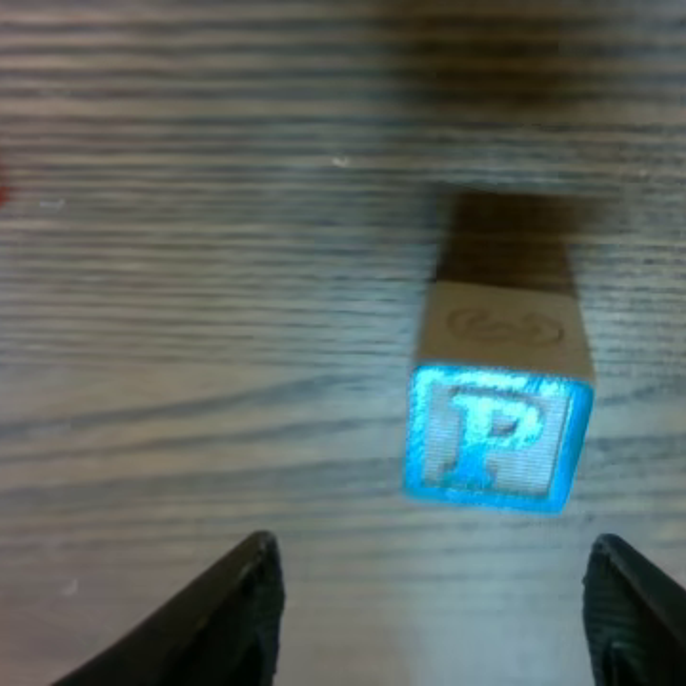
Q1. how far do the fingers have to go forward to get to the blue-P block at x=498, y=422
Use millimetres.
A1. Roughly 13mm

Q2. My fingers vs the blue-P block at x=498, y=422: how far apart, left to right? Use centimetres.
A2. 1.1cm right

